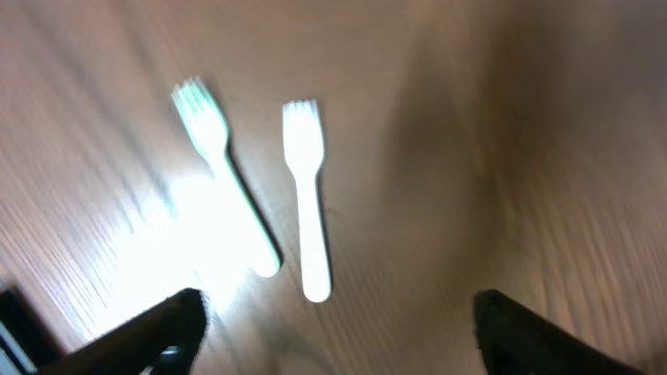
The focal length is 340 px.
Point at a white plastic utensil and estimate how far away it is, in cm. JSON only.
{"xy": [202, 118], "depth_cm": 25.6}
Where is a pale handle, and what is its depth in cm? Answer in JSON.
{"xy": [316, 275], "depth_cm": 27.7}
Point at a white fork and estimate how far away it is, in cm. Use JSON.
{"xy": [302, 128], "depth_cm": 26.1}
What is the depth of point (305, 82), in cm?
25.9
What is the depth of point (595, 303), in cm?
29.2
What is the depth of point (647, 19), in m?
0.258
